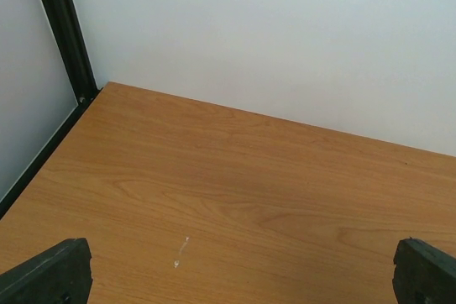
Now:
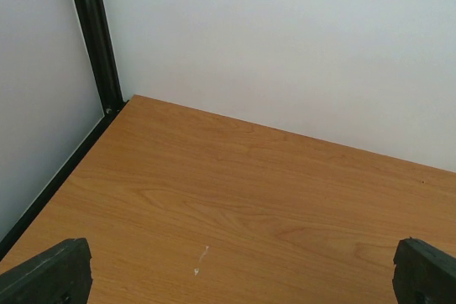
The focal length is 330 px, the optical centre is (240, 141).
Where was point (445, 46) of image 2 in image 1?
[427, 24]
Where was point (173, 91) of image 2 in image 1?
[149, 77]
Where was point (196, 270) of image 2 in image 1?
[176, 263]
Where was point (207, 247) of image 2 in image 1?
[186, 238]
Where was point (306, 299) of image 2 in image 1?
[290, 287]
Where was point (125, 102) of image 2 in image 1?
[99, 90]
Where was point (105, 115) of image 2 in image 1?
[79, 104]
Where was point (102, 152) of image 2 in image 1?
[75, 143]
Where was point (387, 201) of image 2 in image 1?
[370, 184]
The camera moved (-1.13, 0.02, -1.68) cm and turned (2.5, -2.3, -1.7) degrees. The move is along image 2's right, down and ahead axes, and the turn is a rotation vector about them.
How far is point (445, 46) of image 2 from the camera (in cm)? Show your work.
In image 1: (427, 24)
Lens distortion: small
Corrected for the turn = (427, 24) rotated by (-2.5, 2.3, 1.7) degrees = (445, 43)
Shift in y = 43 - 46 = -3 px, too small to triangulate
Depth ≈ 42.9 cm
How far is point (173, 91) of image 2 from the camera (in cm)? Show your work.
In image 1: (149, 77)
Lens distortion: small
Corrected for the turn = (149, 77) rotated by (-2.5, 2.3, 1.7) degrees = (165, 90)
Shift in x = 165 - 173 = -8 px, too small to triangulate
Depth ≈ 59.3 cm
